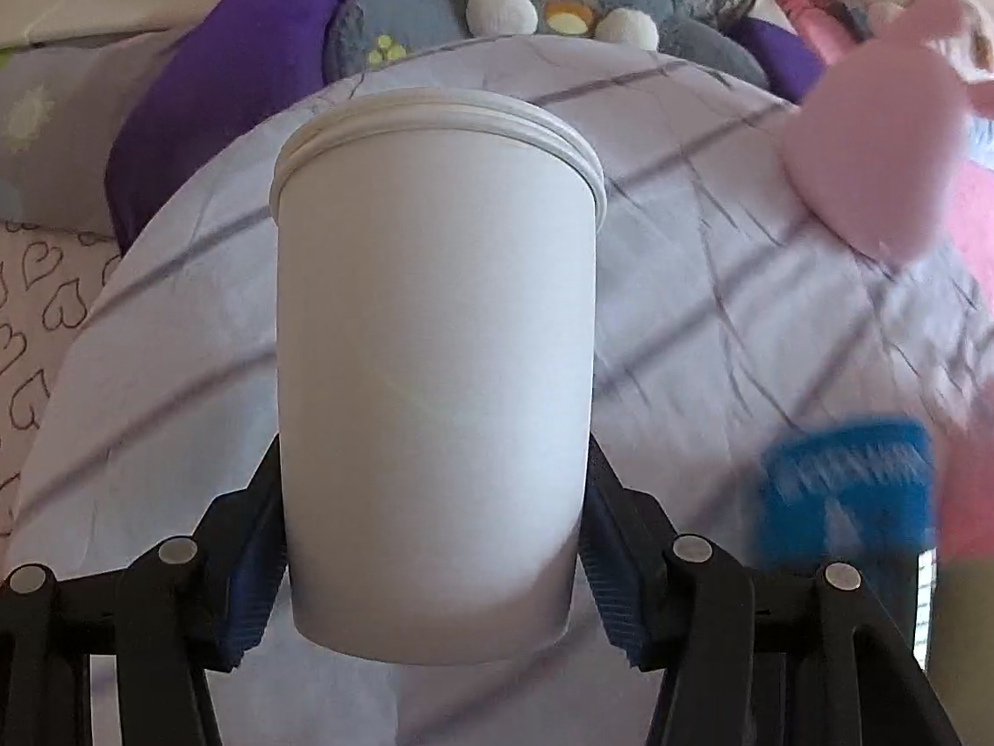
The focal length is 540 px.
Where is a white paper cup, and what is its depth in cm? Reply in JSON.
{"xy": [439, 220], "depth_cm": 7.9}
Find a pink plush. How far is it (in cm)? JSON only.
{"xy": [873, 149], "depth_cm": 19.2}
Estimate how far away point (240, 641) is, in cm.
6.7
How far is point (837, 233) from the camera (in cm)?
23.0
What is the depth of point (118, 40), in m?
0.74
